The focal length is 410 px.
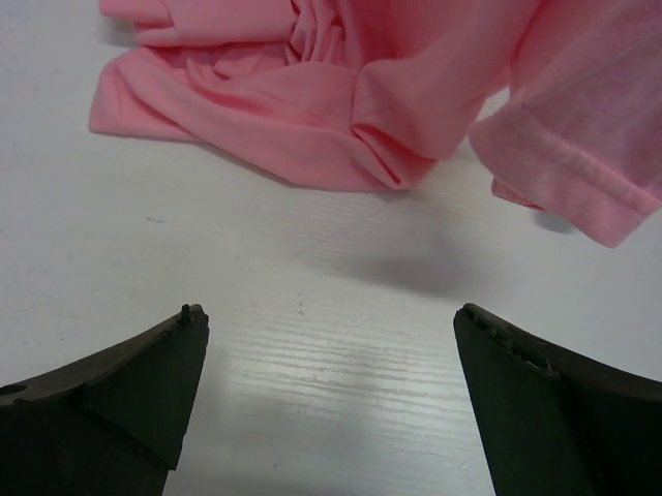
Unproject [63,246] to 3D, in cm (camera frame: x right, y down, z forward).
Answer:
(-14.7, -0.2, 21.8)

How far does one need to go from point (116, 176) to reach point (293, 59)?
12.7 centimetres

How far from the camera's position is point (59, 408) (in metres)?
0.07

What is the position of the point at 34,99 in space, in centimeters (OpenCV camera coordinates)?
(-18.4, -9.2, 24.6)

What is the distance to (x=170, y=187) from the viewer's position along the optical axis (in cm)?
23.8

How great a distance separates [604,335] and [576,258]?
0.05 meters

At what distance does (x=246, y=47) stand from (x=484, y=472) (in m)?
0.28

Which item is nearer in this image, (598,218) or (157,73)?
(598,218)

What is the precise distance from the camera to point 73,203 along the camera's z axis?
22.7 cm

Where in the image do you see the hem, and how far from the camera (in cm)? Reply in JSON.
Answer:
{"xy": [389, 174], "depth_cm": 24.7}

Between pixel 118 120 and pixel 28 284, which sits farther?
pixel 118 120

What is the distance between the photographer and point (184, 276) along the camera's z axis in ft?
0.73

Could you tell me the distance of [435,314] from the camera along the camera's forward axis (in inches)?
9.19

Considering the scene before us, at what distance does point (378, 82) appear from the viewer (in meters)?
0.22

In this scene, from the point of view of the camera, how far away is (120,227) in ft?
0.74

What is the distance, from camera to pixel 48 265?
0.21 meters

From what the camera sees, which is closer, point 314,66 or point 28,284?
point 28,284

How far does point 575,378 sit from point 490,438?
48 millimetres
